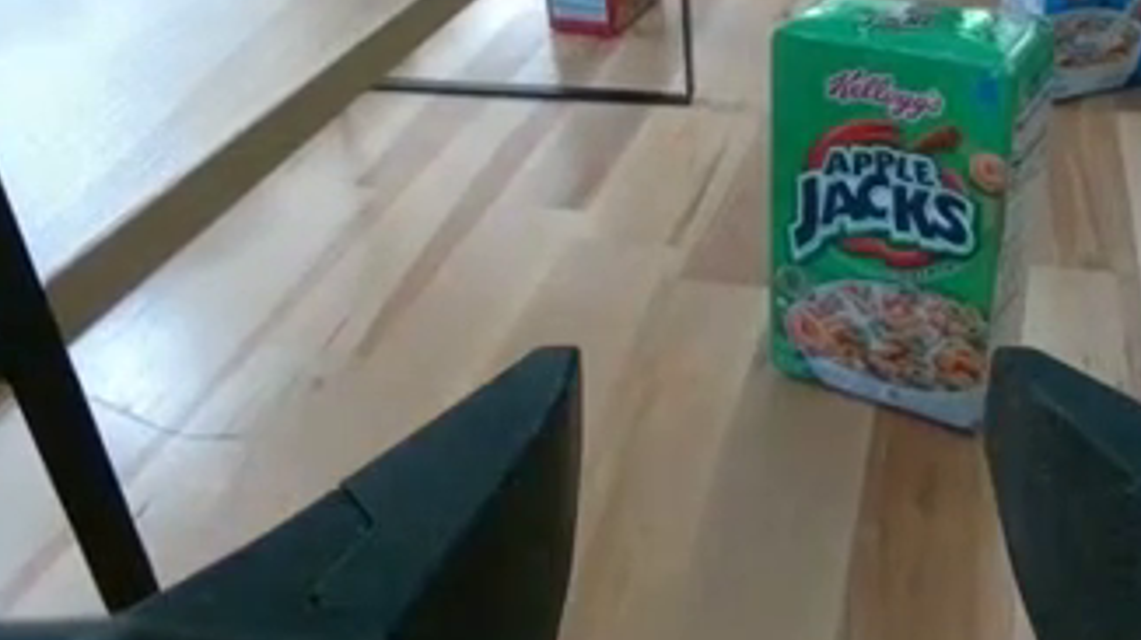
The green cereal box located at (911,78): how wide, in metres? Use a full sentence.

To fit around the green cereal box located at (911,78), the fingers should spread 0.074 m.

camera to the green cereal box located at (911,78) distance pls
(Unit: metres) Use a full sentence.

The green cereal box located at (911,78) appears at a camera distance of 0.306 m.

The green cereal box located at (911,78) length, in metres? Use a full sentence.

The real-world length of the green cereal box located at (911,78) comes to approximately 0.123 m.

